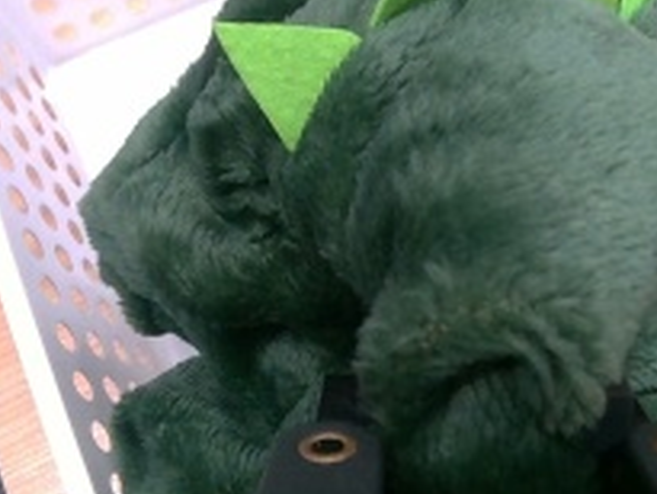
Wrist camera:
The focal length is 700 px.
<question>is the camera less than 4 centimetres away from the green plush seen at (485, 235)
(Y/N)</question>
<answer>N.</answer>
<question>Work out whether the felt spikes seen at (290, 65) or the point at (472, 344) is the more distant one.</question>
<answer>The felt spikes seen at (290, 65).</answer>
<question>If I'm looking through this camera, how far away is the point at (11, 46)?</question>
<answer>25.5 centimetres.</answer>
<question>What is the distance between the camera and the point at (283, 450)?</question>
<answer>7.5 centimetres.</answer>
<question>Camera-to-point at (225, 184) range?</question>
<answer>12.8 centimetres.</answer>
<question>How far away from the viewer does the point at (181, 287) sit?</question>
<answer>12.8 centimetres.</answer>
